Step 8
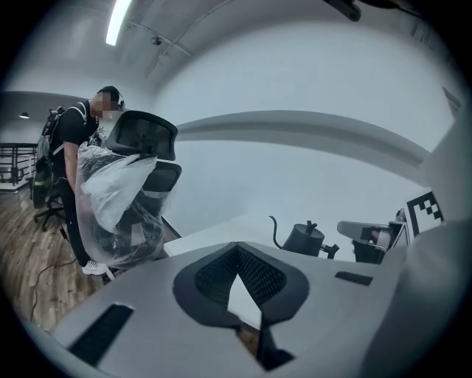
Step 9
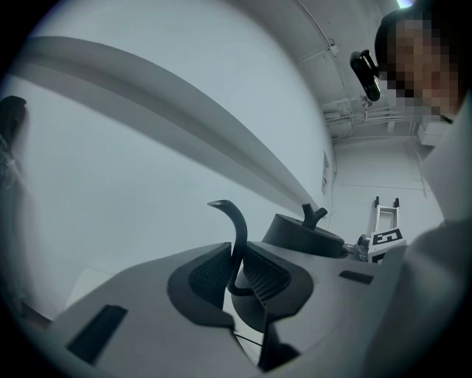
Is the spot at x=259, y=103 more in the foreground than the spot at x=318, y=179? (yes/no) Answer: Yes.
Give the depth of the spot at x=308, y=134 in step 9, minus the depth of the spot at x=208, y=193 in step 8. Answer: -11.7 inches.
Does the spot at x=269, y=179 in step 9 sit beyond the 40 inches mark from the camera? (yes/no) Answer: No.
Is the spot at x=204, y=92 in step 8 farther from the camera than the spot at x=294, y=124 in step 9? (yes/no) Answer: Yes.
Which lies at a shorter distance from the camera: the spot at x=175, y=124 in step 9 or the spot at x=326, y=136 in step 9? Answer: The spot at x=175, y=124 in step 9.
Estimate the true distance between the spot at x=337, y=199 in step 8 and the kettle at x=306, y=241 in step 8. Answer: Roughly 18.9 inches.
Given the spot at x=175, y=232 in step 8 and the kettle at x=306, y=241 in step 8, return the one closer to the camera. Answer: The kettle at x=306, y=241 in step 8.
